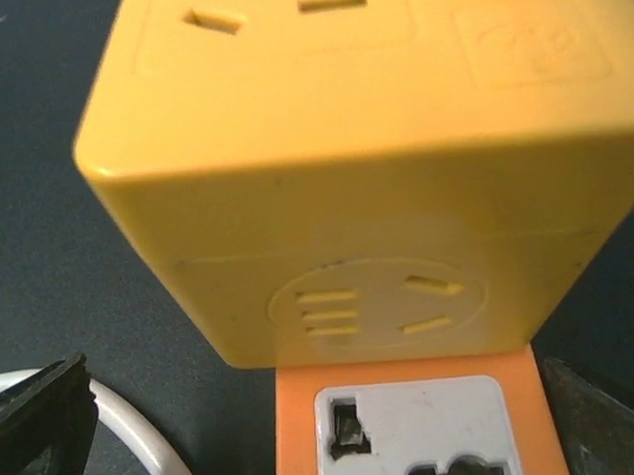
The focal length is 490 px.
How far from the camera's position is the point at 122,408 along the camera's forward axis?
0.121 m

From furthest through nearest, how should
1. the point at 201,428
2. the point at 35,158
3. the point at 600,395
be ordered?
the point at 35,158 > the point at 201,428 > the point at 600,395

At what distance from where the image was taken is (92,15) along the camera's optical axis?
225 mm

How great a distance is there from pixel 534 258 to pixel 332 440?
0.049 metres

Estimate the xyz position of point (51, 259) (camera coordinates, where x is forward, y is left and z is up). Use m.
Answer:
(0.152, 0.085, -0.007)

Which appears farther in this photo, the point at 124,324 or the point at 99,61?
the point at 99,61

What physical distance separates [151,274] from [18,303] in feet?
0.139

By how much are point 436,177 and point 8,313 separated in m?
0.145

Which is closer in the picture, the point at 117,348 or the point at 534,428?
the point at 534,428

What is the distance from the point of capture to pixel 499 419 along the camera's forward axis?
87 millimetres

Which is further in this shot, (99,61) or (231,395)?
(99,61)

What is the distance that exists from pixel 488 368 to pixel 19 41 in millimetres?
246

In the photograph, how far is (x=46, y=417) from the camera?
0.079 metres

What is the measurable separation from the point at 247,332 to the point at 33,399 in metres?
0.035

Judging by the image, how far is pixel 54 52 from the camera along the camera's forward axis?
0.698ft

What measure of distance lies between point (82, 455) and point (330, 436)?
47mm

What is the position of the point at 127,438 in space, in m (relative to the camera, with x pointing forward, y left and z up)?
(0.117, 0.045, -0.048)

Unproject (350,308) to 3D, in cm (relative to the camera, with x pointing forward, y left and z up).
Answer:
(7.2, -0.5, -1.0)

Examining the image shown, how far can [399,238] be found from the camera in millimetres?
57

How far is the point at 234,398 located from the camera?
4.86 inches

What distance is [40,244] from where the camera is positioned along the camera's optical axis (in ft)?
0.512

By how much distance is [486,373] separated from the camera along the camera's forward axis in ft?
0.299

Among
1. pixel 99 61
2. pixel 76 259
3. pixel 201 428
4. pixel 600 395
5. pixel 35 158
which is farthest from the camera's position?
pixel 99 61
